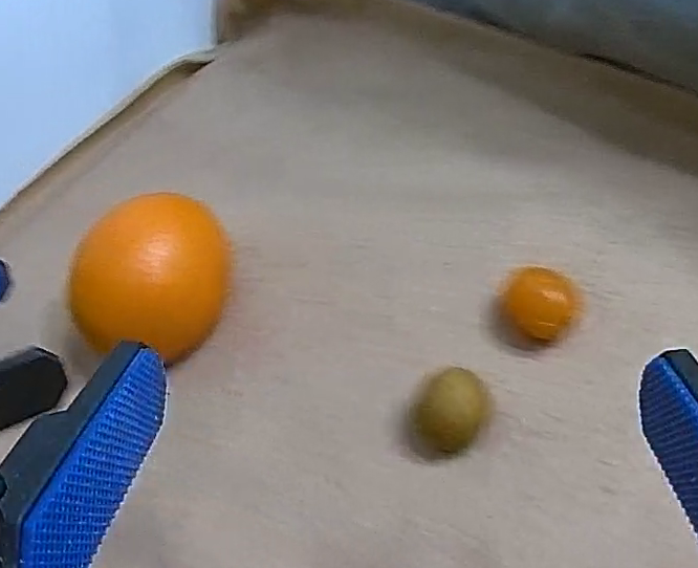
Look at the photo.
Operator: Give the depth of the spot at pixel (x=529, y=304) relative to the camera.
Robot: I'd estimate 21.7 centimetres.
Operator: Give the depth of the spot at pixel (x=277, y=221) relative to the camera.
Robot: I'd estimate 29.3 centimetres.
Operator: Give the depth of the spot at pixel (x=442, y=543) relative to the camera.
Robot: I'd estimate 19.8 centimetres.
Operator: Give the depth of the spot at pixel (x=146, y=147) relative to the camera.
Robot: I'd estimate 35.3 centimetres.
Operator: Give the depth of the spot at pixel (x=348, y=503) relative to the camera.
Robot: I'd estimate 21.5 centimetres.
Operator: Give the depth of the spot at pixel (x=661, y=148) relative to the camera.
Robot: I'd estimate 24.4 centimetres.
